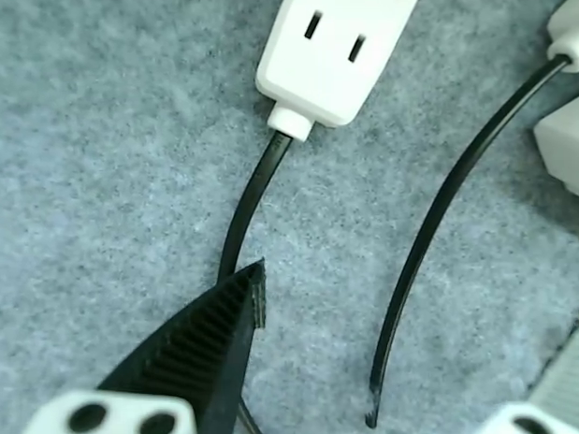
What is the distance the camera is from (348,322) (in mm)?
138

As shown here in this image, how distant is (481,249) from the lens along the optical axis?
13.8cm

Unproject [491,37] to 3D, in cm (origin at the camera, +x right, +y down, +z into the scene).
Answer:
(6.0, -5.3, 12.5)

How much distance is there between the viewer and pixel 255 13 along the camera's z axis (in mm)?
117

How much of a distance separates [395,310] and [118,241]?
8.6 centimetres

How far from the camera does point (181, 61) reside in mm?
118

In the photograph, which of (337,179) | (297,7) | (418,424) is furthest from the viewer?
(418,424)

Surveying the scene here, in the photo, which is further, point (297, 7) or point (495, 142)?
point (495, 142)

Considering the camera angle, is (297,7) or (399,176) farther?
(399,176)

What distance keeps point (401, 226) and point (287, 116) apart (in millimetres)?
52

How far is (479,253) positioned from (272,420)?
0.088 m

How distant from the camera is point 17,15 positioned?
112 millimetres

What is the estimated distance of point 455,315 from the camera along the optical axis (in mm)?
142

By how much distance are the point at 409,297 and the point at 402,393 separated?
35mm

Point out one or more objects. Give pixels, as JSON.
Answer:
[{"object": "black cord", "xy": [430, 234]}]

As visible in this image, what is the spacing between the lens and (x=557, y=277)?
14.3 cm

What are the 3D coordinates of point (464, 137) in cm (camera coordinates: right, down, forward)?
(5.4, -2.4, 13.0)

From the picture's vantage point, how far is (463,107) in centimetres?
12.8
